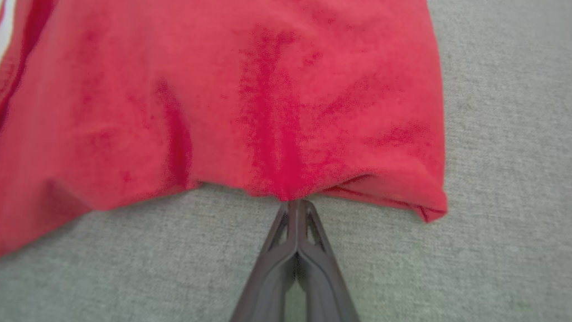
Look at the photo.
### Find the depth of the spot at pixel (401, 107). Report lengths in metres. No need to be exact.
around 0.10 m

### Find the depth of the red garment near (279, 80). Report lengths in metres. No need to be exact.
around 0.10 m

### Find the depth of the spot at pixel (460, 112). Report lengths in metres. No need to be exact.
around 0.12 m

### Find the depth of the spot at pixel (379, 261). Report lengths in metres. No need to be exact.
around 0.09 m

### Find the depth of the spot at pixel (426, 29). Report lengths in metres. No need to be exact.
around 0.11 m

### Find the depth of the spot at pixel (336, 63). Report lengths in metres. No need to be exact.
around 0.11 m

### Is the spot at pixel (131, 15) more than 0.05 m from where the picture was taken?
yes

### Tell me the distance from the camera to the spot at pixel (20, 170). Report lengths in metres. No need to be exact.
around 0.10 m

